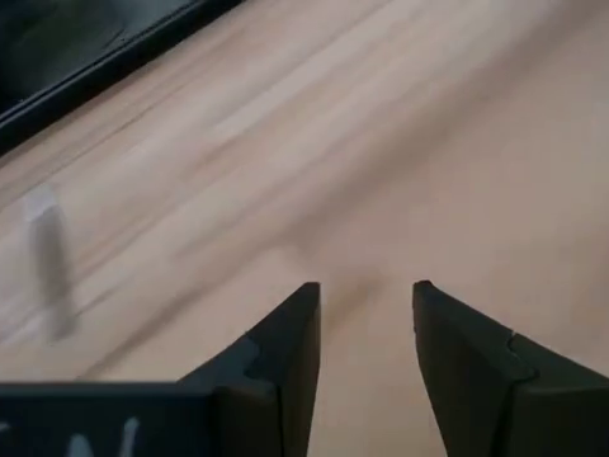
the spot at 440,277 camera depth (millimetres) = 207
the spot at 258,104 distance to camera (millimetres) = 319
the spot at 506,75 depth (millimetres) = 276
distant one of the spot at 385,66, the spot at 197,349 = spot at 385,66
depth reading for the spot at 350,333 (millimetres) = 203
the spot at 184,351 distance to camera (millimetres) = 219
